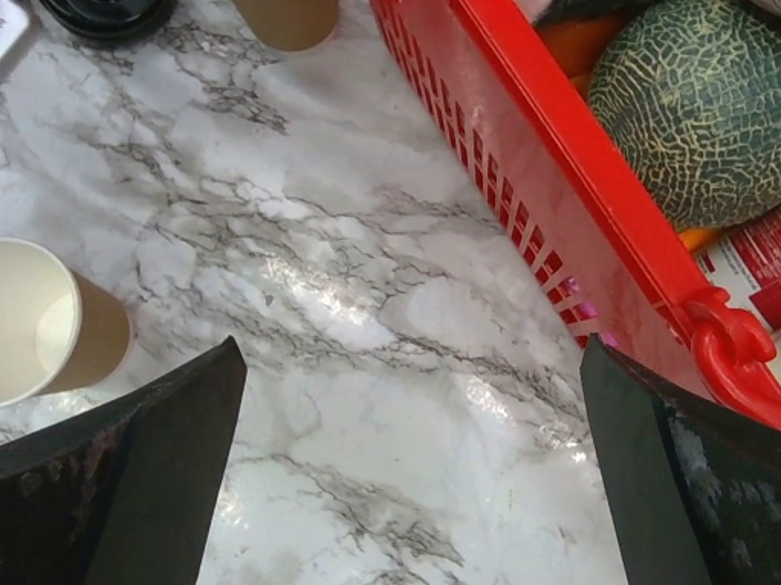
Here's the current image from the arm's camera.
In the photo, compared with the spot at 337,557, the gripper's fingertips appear higher.
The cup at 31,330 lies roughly 346 mm from the fingertips.
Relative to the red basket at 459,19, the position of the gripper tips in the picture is lower.
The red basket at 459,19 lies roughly 115 mm from the fingertips.
